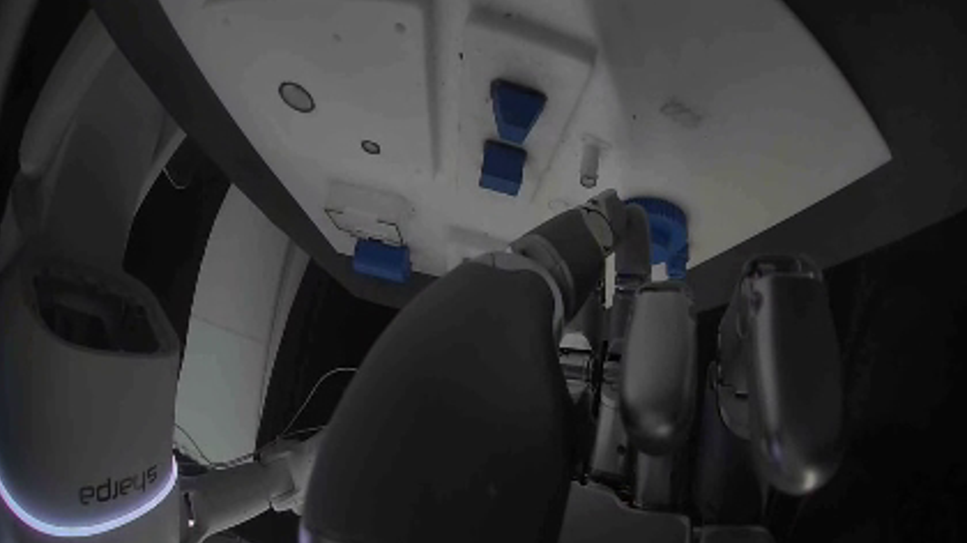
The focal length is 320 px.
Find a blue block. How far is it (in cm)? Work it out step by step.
Pixel: (519, 106)
Edge pixels: (493, 106), (535, 120)
Apparent size = sqrt((535 - 493)^2 + (120 - 106)^2) = 44 px
Real size: about 1.8 cm
Distance = focal length * real size / apparent size = 320 * 1.8 / 44 = 13.1 cm
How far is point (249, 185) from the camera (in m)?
0.274
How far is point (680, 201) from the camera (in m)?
0.185
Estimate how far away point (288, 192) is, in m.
0.278
